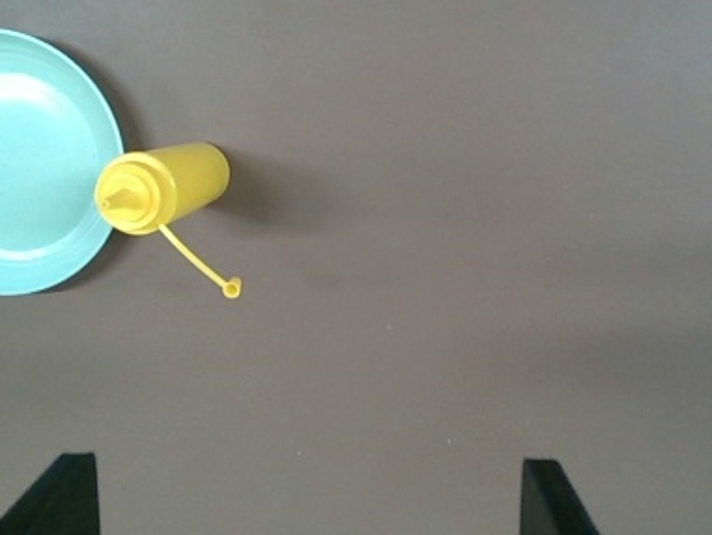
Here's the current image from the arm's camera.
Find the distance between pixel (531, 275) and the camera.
0.550 m.
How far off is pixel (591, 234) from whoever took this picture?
0.540 m.
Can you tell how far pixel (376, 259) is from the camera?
0.554 m.
